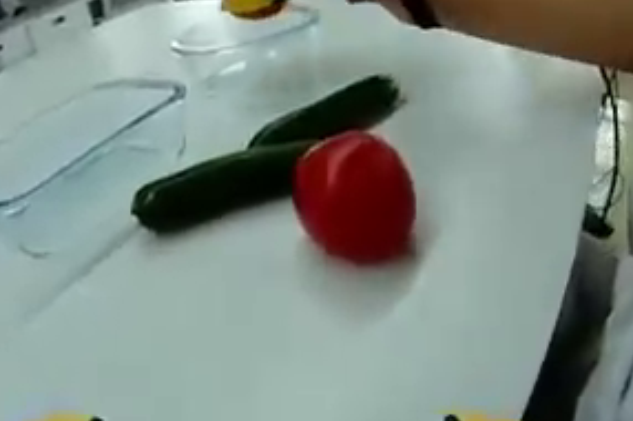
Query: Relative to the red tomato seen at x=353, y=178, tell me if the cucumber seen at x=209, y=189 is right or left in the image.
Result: Left.
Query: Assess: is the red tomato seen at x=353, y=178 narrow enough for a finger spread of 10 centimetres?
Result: Yes.
